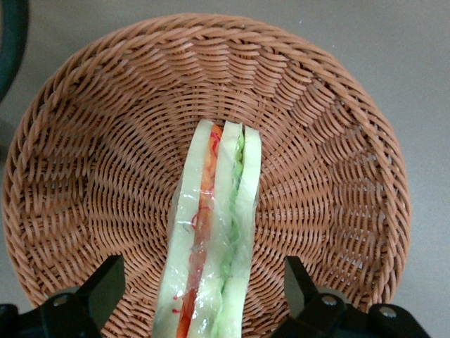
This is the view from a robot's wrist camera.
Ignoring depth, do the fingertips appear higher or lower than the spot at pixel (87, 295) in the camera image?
higher

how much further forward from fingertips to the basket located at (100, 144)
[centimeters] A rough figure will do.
8 cm

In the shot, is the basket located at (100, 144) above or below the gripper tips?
above

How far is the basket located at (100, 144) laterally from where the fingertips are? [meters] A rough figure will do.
0.09 m to the left

